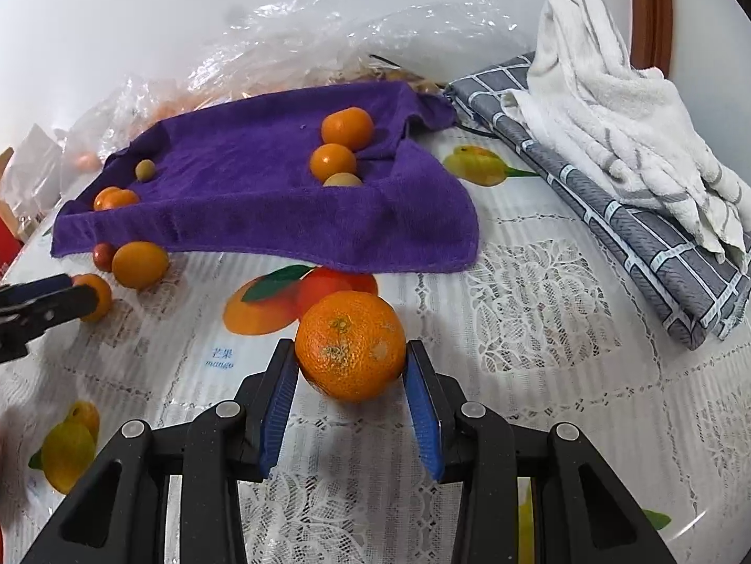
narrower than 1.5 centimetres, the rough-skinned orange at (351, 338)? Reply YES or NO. NO.
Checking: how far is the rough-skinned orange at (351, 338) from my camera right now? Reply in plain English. Around 10.4 centimetres.
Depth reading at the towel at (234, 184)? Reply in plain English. Close to 25.3 centimetres.
